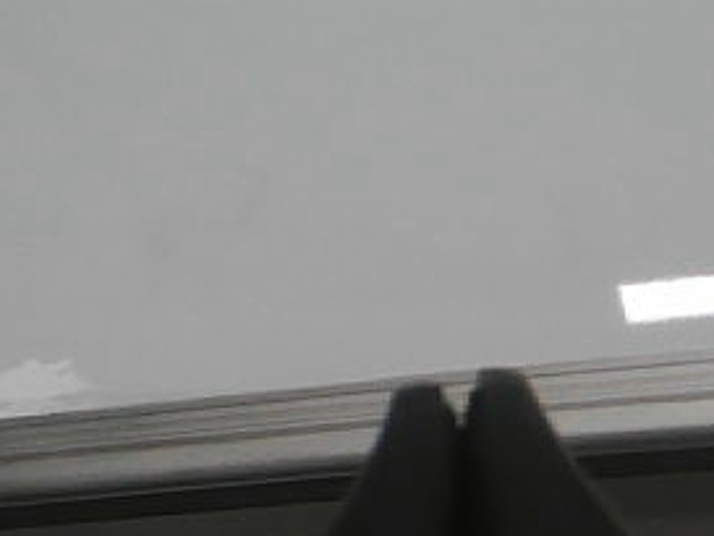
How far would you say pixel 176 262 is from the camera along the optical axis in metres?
0.331

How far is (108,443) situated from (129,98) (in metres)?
0.087

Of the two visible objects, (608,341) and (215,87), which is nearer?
(608,341)

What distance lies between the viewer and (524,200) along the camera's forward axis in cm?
30.4

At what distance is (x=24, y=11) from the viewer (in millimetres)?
348

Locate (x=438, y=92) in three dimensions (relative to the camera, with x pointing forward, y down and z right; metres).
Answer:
(0.312, -0.043, 0.020)

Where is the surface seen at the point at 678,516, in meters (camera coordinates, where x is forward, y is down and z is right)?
(0.318, 0.061, 0.079)

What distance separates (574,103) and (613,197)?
2.5cm

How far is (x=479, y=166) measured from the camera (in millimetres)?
308

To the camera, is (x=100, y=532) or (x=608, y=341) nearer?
(x=608, y=341)

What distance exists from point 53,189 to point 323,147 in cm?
7.4

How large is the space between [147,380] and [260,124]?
2.74 inches

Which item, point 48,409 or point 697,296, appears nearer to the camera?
point 697,296

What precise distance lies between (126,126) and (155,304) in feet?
0.154

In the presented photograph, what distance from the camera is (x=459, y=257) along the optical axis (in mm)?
309

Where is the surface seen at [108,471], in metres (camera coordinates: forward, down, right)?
(0.327, 0.049, -0.060)

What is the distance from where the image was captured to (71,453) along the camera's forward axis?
33.2 centimetres

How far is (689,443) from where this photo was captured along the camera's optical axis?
0.289 m

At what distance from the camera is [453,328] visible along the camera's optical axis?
308 mm

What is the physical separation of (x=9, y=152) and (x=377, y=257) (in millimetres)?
106

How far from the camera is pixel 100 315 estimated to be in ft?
1.103
